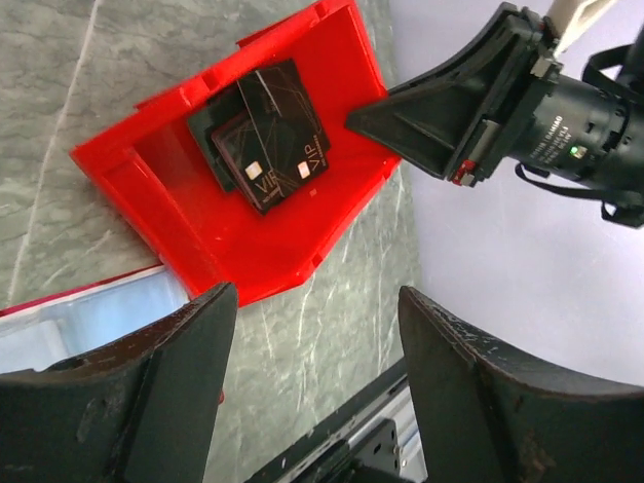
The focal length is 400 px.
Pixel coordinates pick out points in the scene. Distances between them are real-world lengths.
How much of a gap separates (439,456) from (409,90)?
22.5 centimetres

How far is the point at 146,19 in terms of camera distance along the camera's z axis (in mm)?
259

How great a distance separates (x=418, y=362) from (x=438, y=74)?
214 mm

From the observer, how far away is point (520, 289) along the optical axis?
21.09 inches

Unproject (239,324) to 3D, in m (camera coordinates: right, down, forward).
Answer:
(-0.062, 0.062, 0.302)

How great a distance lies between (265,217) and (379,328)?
234mm

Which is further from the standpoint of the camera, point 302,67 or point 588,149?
point 302,67

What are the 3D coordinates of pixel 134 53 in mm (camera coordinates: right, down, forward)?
(-118, -117, 250)

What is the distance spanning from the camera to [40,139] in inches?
8.12

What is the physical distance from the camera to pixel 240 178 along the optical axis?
0.27m

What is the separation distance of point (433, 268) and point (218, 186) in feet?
1.35

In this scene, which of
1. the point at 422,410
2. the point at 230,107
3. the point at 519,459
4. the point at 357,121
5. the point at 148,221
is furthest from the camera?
the point at 357,121

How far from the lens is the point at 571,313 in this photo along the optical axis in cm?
50.2

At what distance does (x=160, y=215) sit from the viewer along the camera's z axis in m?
0.21

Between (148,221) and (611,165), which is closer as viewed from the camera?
(148,221)

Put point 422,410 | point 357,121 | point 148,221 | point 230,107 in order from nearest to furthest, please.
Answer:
point 422,410 → point 148,221 → point 230,107 → point 357,121

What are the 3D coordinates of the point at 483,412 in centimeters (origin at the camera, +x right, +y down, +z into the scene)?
(3.0, 3.1, 7.3)

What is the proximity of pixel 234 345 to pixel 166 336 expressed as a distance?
0.696ft

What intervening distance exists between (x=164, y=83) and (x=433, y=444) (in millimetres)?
263

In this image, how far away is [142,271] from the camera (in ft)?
0.79

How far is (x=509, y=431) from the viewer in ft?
0.21

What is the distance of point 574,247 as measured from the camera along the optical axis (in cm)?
48.9
